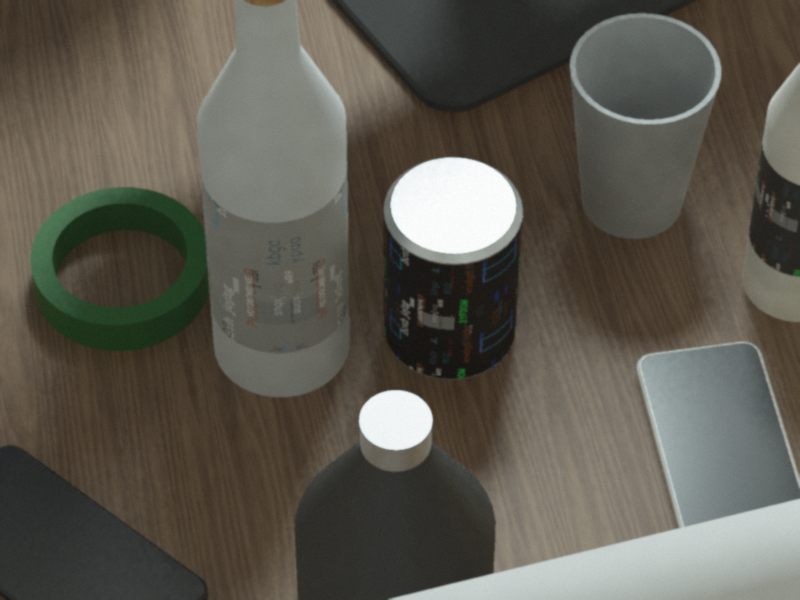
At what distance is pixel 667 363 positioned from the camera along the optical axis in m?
1.593

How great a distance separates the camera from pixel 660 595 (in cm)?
98.5

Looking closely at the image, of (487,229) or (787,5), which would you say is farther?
(787,5)

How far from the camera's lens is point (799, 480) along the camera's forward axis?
1.546 metres

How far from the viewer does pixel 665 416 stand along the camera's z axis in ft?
5.152

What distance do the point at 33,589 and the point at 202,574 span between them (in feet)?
0.291

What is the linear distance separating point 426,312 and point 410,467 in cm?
35.6

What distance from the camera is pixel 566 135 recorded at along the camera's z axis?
5.605ft

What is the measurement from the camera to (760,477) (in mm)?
1545

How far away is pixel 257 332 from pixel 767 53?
0.401m

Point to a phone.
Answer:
(717,431)

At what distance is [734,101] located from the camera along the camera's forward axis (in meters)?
1.726

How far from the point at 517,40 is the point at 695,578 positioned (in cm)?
79.5

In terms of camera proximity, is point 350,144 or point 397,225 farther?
point 350,144

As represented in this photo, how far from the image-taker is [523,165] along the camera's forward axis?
1.694 meters

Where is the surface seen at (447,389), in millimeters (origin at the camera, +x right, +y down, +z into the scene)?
(26, 50, 1591)

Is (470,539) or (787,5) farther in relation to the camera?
(787,5)

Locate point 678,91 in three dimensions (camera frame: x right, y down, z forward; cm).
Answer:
(15.9, -11.9, 163.9)
